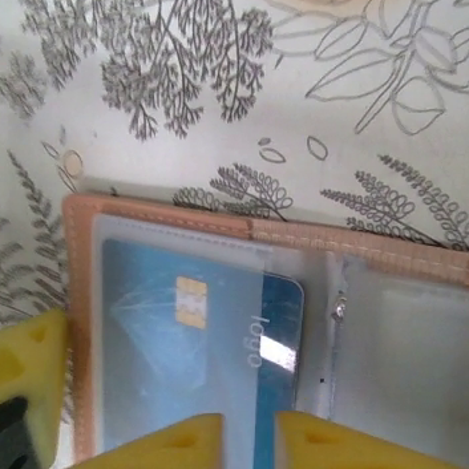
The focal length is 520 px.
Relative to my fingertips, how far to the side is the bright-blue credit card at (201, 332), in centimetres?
1.1 cm left.

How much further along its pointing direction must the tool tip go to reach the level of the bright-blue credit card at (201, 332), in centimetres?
3.3 cm.

